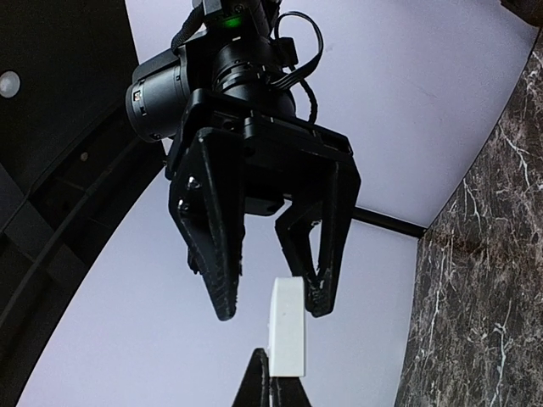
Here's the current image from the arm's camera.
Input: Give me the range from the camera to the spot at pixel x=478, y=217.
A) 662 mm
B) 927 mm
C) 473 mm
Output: C)
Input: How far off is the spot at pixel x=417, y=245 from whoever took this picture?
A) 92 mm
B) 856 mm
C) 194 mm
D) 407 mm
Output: B)
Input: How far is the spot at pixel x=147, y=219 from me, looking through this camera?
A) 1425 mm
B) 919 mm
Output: B)
